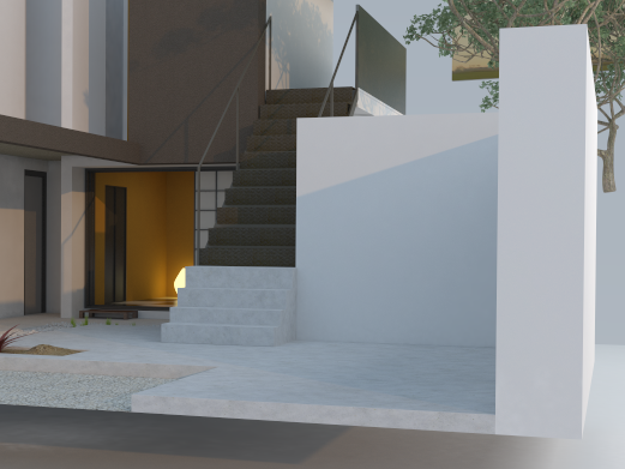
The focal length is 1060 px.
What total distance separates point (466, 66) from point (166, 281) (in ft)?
35.0

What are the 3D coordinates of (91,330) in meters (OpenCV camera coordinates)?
(-2.43, 1.06, 11.57)

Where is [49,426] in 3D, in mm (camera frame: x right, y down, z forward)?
(-2466, 1802, 9825)

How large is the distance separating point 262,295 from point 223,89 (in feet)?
12.2

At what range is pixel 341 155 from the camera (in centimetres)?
1061

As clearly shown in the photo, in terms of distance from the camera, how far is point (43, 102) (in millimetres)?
15172

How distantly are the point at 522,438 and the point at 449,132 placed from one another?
2977 mm

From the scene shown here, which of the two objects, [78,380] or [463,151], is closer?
[78,380]

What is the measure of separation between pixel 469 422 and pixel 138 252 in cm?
1058

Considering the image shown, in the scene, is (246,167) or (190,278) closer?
(190,278)

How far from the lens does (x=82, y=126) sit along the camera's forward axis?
1441 centimetres

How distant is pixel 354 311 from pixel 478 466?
2612 millimetres

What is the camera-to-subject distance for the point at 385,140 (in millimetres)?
10490

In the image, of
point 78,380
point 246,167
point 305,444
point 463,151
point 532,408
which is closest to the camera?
point 532,408

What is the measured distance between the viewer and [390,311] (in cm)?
1046

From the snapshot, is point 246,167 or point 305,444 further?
point 246,167

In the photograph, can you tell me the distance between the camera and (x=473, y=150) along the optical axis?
10.3 metres

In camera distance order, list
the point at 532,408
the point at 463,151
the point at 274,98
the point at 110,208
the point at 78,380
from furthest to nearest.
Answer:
1. the point at 110,208
2. the point at 274,98
3. the point at 463,151
4. the point at 78,380
5. the point at 532,408

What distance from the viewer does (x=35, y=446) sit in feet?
29.0

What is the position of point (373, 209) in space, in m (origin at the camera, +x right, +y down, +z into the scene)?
(0.60, -0.25, 10.51)

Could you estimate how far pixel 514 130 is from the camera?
6.18m

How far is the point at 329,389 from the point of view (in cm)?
717

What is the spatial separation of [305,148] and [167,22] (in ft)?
12.2
